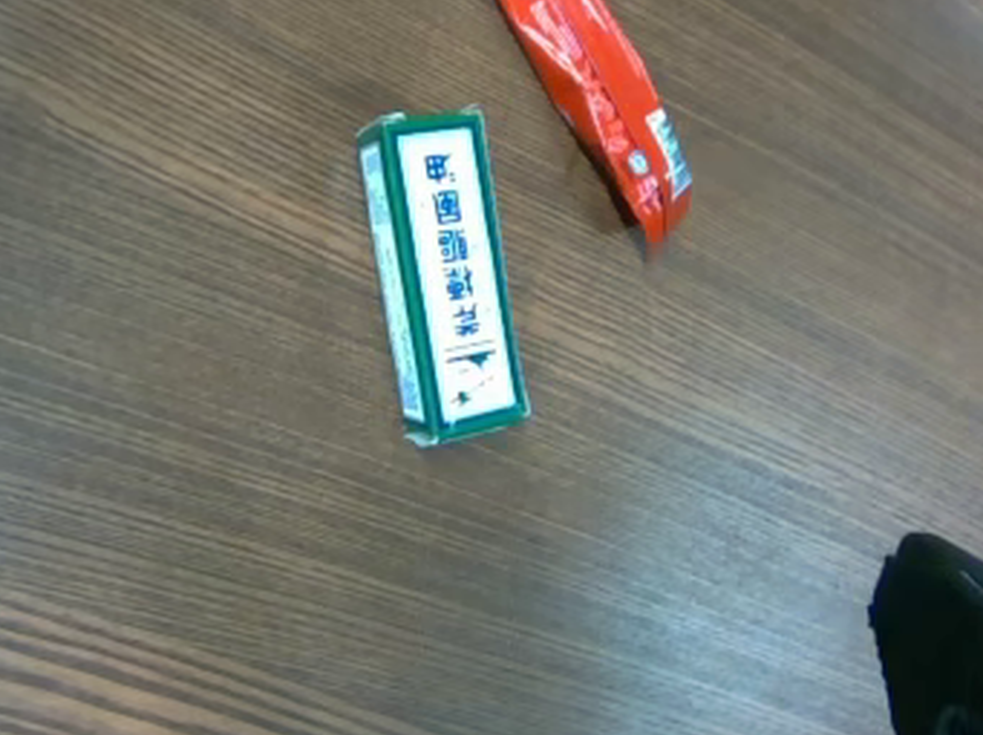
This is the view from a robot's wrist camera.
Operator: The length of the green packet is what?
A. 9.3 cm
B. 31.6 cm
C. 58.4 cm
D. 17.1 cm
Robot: A. 9.3 cm
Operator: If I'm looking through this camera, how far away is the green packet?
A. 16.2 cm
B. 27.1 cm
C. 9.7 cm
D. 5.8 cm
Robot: B. 27.1 cm
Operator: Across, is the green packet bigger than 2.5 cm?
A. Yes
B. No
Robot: A. Yes
